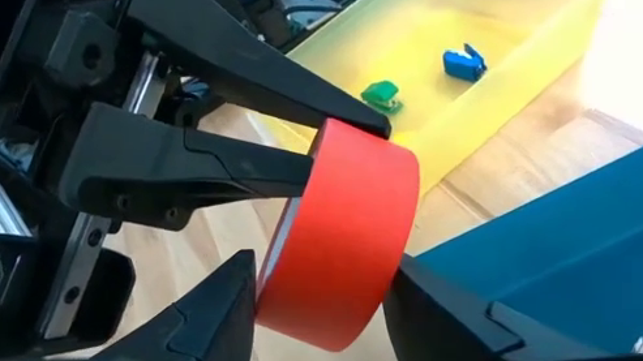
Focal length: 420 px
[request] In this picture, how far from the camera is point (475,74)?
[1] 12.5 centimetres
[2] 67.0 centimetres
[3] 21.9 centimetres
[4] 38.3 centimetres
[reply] 4
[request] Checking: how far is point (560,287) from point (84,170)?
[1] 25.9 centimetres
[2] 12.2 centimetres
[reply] 1
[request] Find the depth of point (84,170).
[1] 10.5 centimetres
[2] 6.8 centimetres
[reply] 1
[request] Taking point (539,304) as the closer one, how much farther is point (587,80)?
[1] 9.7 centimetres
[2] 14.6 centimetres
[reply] 1
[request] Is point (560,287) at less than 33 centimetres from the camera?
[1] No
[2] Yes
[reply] 2
